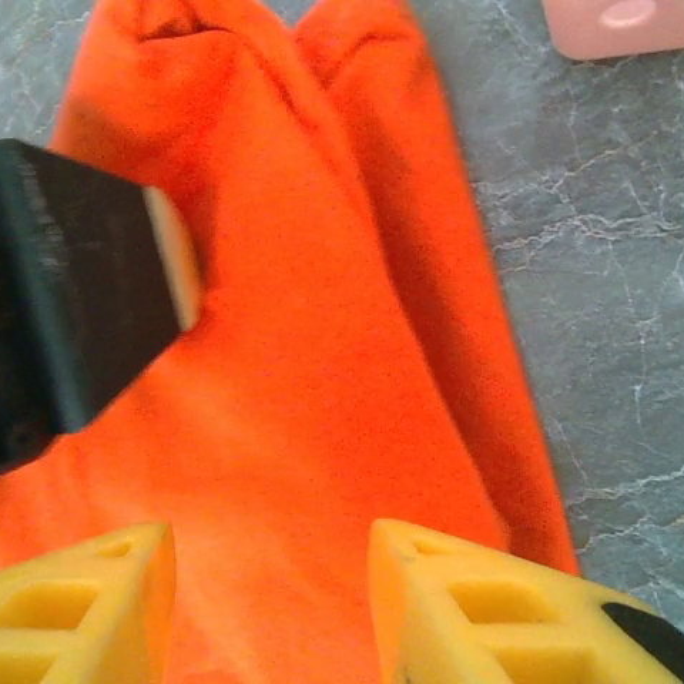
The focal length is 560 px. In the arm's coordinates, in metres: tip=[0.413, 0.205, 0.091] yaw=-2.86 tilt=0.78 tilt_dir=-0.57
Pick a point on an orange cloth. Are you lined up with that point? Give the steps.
Orange cloth: pixel (344, 391)
Where the gripper would land if it went straight down: (395, 496)
Error right in the image ≈ -0.012 m
Error up in the image ≈ 0.026 m
Image right, in the arm's axes = (cos(yaw), sin(yaw)) = (cos(-2.86), sin(-2.86)) = (-0.961, -0.278)
Image up, in the arm's axes = (-sin(yaw), cos(yaw)) = (0.278, -0.961)
Move = error right × image right + error up × image up = -0.012 × (-0.961, -0.278) + 0.026 × (0.278, -0.961) = (0.019, -0.022) m
Goal = tip + move = (0.413, 0.205) + (0.019, -0.022) = (0.432, 0.183) m
Distance to move = √(0.019² + (-0.022)²) = 0.029 m
Lined up (within 0.02 m)? 0.029 ≥ 0.02, so no
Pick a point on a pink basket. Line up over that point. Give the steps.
Pink basket: pixel (592, 29)
Where the gripper would land if it went straight down: (395, 496)
Error right in the image ≈ 0.050 m
Error up in the image ≈ 0.104 m
Image right, in the arm's axes = (cos(yaw), sin(yaw)) = (cos(-2.86), sin(-2.86)) = (-0.961, -0.278)
Image up, in the arm's axes = (-sin(yaw), cos(yaw)) = (0.278, -0.961)
Move = error right × image right + error up × image up = 0.050 × (-0.961, -0.278) + 0.104 × (0.278, -0.961) = (-0.019, -0.114) m
Goal = tip + move = (0.413, 0.205) + (-0.019, -0.114) = (0.394, 0.091) m
Distance to move = √((-0.019)² + (-0.114)²) = 0.116 m
Lined up to begin with (within 0.02 m)? 0.116 ≥ 0.02, so no
